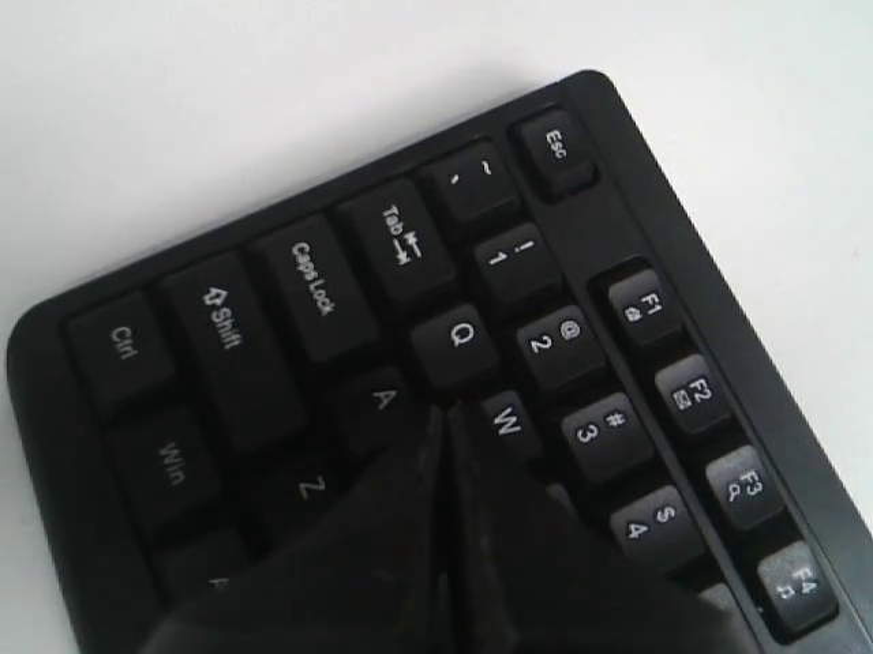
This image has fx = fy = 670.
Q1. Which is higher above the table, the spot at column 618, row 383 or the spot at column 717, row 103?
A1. The spot at column 618, row 383

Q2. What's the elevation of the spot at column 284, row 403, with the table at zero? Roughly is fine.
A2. Approx. 0.02m

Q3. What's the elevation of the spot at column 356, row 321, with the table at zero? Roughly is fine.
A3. Approx. 0.02m

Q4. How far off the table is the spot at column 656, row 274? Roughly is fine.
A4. Approx. 0.02m

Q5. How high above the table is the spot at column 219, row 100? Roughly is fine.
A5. Approx. 0.00m

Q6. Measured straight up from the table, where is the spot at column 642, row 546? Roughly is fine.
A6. Approx. 0.02m

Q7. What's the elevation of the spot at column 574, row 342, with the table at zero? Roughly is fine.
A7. Approx. 0.02m

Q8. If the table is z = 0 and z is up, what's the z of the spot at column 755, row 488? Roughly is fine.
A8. Approx. 0.02m

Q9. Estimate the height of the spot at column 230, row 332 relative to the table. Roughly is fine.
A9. Approx. 0.02m

